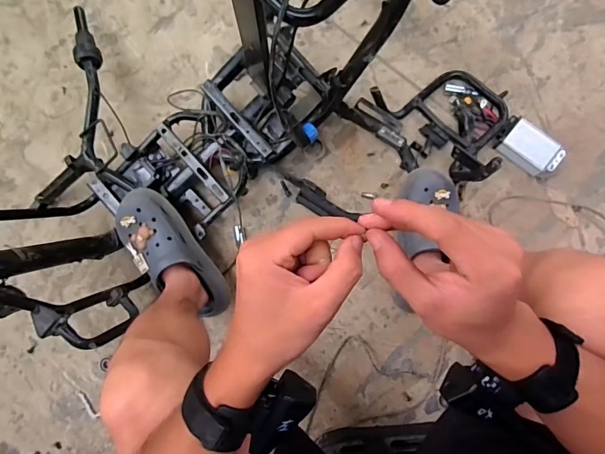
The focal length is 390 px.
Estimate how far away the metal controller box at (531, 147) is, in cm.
80.7
